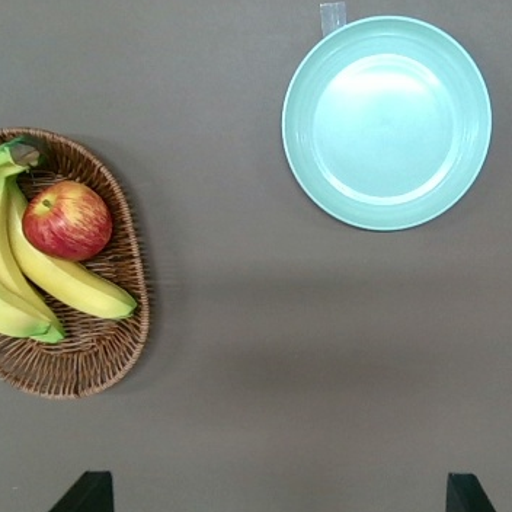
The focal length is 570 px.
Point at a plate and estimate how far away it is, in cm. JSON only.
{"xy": [386, 124], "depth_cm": 54.8}
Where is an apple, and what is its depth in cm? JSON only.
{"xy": [69, 218], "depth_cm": 50.8}
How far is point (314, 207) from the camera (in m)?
0.574
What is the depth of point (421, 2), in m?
0.530
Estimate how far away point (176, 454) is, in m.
0.639
